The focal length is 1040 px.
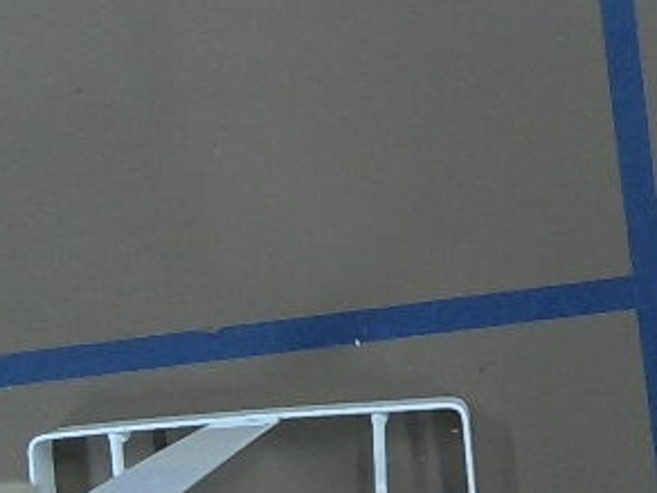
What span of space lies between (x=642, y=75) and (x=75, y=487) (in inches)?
8.41

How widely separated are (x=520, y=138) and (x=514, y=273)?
0.133 feet

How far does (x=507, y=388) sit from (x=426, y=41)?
10.7 cm

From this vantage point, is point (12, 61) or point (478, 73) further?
point (12, 61)

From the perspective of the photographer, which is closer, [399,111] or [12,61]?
[399,111]

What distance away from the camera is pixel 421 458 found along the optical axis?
1.018 feet

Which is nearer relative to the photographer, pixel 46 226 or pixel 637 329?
pixel 637 329

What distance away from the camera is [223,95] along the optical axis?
326 millimetres

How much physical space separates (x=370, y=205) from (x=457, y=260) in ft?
0.102

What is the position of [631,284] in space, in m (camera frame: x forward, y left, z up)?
(0.304, -0.090, -0.011)

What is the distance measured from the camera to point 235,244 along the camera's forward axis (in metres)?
0.324

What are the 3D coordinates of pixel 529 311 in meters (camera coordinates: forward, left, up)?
(0.309, -0.060, -0.019)

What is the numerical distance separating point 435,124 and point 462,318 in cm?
5.9

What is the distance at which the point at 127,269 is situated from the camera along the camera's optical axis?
1.082ft

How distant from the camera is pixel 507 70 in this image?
0.312m

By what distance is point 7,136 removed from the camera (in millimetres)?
337

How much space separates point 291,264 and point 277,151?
0.034 m

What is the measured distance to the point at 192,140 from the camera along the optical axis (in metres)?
0.327

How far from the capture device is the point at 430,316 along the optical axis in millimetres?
314

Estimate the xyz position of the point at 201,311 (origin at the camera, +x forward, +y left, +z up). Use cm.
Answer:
(32.6, 3.9, -2.0)

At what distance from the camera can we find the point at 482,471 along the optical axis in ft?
1.015
